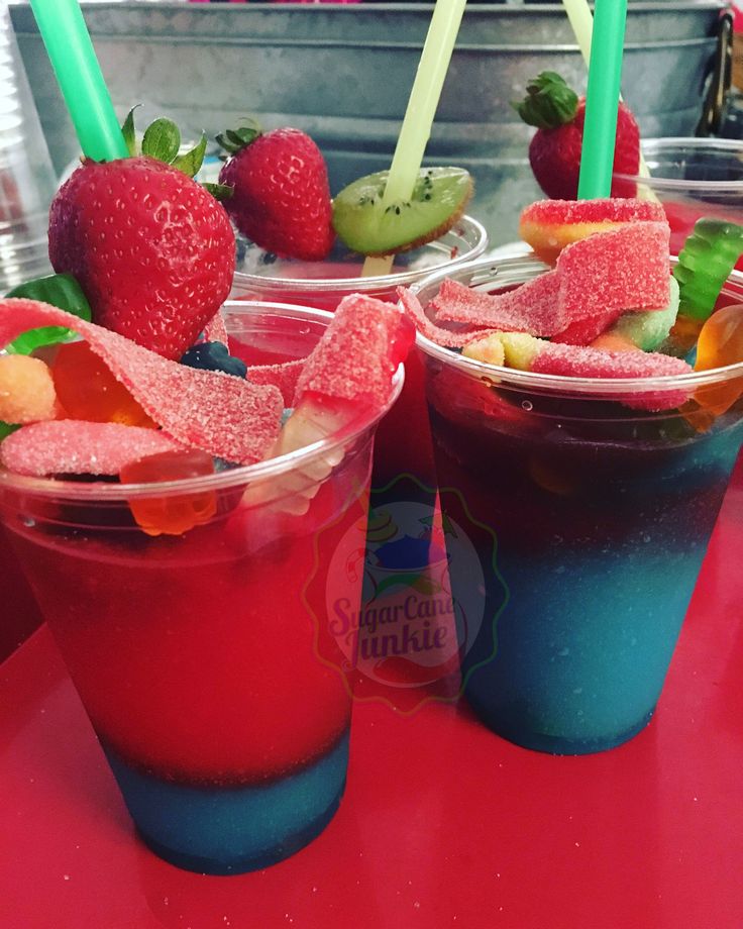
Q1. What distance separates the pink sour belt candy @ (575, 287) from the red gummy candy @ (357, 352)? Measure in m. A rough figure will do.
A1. 0.07m

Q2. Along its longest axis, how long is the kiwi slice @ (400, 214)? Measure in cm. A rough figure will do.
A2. 5cm

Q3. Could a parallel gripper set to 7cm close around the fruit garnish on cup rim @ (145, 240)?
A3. yes

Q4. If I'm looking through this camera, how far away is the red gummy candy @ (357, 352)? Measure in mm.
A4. 289mm

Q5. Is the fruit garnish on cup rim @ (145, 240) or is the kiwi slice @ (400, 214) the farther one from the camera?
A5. the kiwi slice

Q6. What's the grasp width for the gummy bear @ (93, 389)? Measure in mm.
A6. 14mm

